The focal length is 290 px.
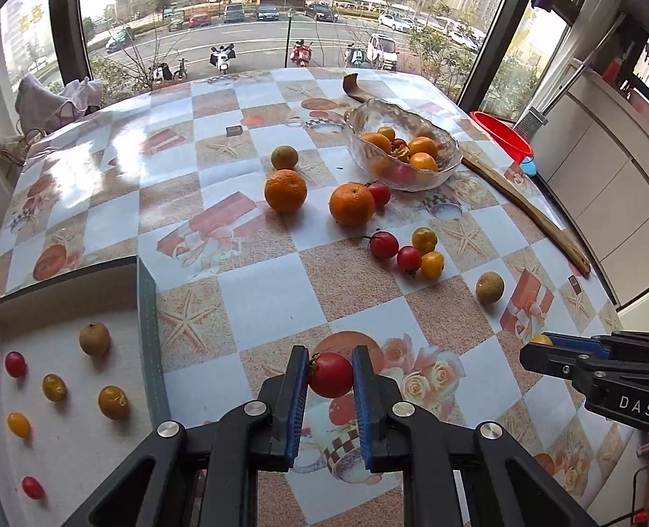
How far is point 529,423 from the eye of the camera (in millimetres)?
169

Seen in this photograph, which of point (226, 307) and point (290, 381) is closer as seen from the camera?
point (290, 381)

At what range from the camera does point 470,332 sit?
0.209m

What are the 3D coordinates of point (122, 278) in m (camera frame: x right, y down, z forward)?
(-0.151, 0.009, 0.175)

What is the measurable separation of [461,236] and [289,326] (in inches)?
7.56

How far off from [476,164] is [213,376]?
1.247 feet

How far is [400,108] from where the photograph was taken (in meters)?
0.299

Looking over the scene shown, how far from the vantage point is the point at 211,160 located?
0.906 ft

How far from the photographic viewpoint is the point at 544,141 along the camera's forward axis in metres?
1.164

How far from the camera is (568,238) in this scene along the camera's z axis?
0.288 m

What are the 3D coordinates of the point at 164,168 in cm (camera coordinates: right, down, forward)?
(-17.3, -10.6, 26.5)

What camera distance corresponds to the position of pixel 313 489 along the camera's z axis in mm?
138

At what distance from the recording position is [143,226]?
223mm

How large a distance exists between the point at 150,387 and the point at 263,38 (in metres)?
3.529

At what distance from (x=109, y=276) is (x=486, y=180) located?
0.426m

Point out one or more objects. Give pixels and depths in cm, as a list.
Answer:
- checkered tablecloth (254,298): 20.3 cm

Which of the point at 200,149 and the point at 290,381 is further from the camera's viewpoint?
the point at 200,149

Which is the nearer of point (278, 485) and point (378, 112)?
point (278, 485)
